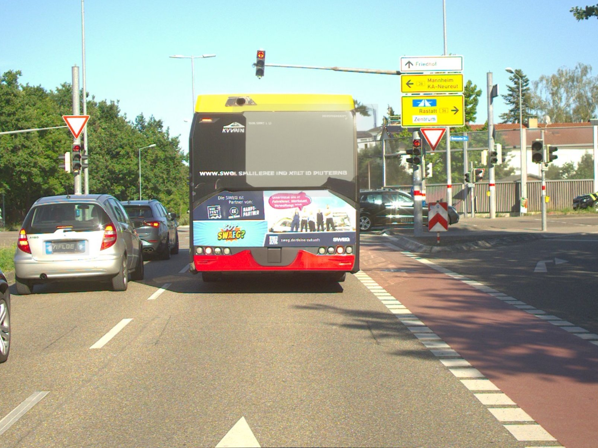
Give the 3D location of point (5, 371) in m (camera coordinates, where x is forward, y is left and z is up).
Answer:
(11.58, 2.65, -1.32)

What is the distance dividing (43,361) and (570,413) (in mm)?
5346

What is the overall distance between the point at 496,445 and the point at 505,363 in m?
3.88

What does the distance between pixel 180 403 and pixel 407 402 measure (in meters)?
1.72

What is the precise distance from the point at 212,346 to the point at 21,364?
2.03m

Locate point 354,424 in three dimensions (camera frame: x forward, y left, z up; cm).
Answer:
(874, -38, -136)

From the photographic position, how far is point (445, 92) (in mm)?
40509

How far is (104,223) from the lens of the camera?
20.3 meters

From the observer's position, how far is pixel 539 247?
3396cm

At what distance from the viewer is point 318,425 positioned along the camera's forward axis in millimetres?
8685

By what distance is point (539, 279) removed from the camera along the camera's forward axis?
75.5 ft

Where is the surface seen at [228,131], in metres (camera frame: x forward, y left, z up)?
(18.95, 1.04, 1.35)

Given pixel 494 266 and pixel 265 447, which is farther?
pixel 494 266

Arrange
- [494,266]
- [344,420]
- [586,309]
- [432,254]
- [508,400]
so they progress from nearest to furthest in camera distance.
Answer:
1. [344,420]
2. [508,400]
3. [586,309]
4. [494,266]
5. [432,254]

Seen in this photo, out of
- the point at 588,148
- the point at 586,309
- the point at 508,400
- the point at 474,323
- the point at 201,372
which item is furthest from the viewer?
the point at 588,148

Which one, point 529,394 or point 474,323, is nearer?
point 529,394

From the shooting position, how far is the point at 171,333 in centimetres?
1430

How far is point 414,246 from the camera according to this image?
34659 millimetres

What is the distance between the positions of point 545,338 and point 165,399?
5.61 meters

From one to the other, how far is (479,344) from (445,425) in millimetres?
4712

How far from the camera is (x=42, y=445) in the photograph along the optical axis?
7.97 metres

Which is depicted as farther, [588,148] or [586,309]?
[588,148]

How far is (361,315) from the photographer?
16496 millimetres
